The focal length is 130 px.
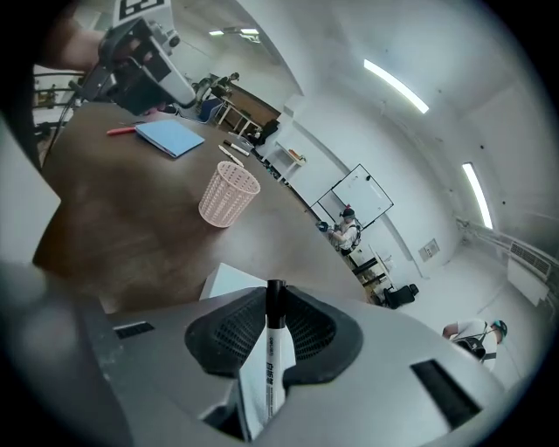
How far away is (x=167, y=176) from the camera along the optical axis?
223mm

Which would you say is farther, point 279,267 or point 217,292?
point 279,267

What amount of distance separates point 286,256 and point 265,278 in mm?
101

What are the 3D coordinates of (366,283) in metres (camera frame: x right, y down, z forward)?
(1.899, 1.319, 2.377)

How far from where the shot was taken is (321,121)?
278.0 cm

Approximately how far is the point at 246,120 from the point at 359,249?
520.5cm

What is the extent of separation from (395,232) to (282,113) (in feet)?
14.118

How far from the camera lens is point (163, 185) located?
206 mm

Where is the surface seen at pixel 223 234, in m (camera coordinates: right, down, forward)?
(-0.106, 0.024, 0.244)

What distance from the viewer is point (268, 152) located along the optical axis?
129.31 inches

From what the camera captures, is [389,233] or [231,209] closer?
[231,209]

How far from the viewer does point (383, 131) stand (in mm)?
2210

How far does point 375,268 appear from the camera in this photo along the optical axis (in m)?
2.807

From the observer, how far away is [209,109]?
1423mm

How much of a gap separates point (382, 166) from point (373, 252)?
1968mm

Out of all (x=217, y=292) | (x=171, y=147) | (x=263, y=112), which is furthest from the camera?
(x=263, y=112)

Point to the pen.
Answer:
[272,354]

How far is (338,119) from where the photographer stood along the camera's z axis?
259.4 cm
